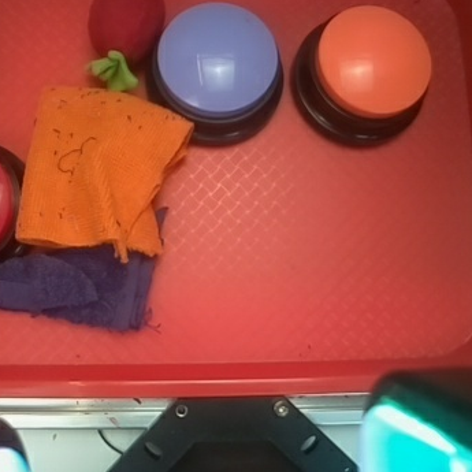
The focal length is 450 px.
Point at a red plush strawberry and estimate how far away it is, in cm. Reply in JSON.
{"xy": [126, 19], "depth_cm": 25.7}
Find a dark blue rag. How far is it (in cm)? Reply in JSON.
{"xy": [73, 286], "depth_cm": 25.8}
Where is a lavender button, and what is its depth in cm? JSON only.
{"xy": [218, 63], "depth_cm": 25.4}
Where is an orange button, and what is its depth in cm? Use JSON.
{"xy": [371, 67], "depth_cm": 25.1}
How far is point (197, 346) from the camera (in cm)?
27.7
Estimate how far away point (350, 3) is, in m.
0.293
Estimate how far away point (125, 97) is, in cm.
26.2
